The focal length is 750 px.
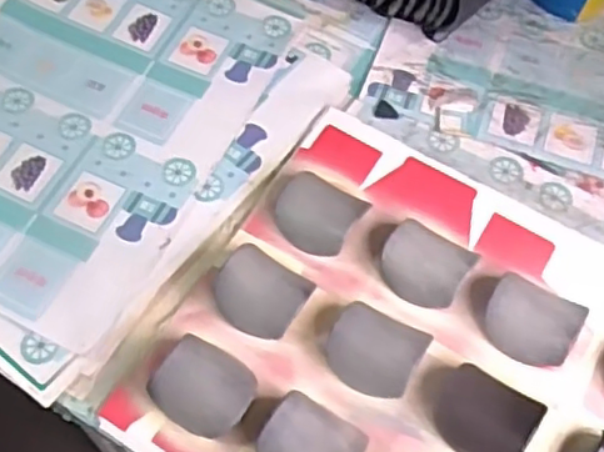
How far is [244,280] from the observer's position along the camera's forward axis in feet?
2.601

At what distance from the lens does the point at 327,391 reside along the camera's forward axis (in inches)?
31.20

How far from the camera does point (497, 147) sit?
0.963m

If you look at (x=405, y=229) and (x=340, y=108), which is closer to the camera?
(x=405, y=229)

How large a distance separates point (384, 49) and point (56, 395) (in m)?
0.623

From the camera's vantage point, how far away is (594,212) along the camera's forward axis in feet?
3.033

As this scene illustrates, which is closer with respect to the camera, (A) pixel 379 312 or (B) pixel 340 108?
(A) pixel 379 312

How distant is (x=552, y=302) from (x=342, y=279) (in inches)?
8.78

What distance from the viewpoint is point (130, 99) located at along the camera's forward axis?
0.967 m

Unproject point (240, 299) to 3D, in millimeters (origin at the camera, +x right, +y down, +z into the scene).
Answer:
(-65, 77, 789)

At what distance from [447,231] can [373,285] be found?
0.115m

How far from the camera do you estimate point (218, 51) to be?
102.0 cm

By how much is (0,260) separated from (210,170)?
267 millimetres

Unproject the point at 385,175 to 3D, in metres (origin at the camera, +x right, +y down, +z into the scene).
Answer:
(0.101, -0.061, 0.916)

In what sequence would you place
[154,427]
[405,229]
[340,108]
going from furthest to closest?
[340,108] → [405,229] → [154,427]

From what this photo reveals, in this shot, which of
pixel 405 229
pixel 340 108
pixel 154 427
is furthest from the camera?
pixel 340 108

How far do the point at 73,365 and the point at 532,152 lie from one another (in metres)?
0.612

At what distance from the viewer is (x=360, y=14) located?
1078 millimetres

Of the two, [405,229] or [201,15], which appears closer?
[405,229]

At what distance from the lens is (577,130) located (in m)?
0.994

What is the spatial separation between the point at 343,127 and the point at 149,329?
0.353 meters

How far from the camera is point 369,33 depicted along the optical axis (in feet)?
3.473

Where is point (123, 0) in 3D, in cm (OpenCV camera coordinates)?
(-25.5, -32.3, 106.2)
